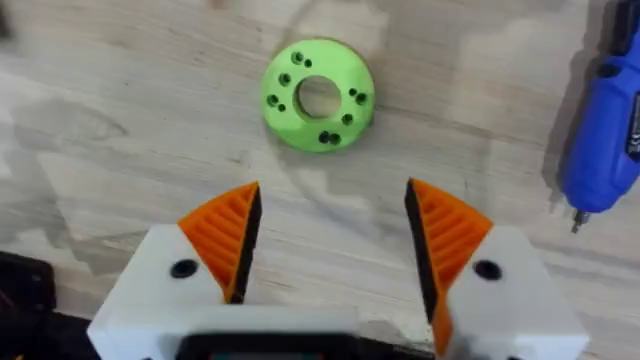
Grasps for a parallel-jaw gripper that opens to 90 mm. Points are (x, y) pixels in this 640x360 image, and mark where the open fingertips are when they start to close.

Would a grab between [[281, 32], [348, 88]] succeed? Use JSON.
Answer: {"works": false, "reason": "finger_hits_object"}

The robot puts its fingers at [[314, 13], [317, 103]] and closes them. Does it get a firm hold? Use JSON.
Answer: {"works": true}

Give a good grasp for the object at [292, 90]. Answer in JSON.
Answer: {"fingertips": [[257, 62], [316, 94]]}

